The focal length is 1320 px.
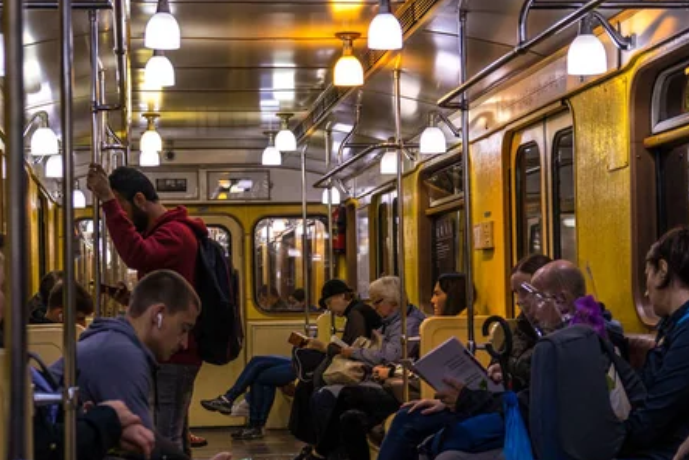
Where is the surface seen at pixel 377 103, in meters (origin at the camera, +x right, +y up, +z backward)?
(0.25, 0.94, -9.82)

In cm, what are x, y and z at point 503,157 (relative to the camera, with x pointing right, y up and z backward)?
(96, 44, -801)

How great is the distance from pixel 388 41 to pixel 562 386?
2372mm

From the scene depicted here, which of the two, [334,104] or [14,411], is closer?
[14,411]

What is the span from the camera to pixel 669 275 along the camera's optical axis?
4183mm

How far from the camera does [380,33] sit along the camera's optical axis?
594 cm

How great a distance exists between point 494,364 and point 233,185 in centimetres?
713

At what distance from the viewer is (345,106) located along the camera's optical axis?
32.7 feet

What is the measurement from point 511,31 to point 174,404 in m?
3.17

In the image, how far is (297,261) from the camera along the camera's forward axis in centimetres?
1298

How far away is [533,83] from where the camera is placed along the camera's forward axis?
735 cm

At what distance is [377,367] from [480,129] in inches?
73.0

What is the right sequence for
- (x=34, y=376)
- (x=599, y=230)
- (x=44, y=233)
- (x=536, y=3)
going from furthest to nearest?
(x=44, y=233) > (x=599, y=230) > (x=536, y=3) > (x=34, y=376)

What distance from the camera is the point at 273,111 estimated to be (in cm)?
1096

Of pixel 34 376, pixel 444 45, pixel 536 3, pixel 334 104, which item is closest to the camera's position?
pixel 34 376

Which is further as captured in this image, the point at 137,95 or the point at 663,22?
the point at 137,95

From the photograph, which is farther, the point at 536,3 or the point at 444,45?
the point at 444,45

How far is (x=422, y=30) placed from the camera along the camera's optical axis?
7.01 m

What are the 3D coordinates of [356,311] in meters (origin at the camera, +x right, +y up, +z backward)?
(0.08, -0.54, -8.67)

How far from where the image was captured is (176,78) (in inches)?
365

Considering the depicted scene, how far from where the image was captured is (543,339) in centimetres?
414

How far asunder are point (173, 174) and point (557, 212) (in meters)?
6.19

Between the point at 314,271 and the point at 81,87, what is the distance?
4.08m
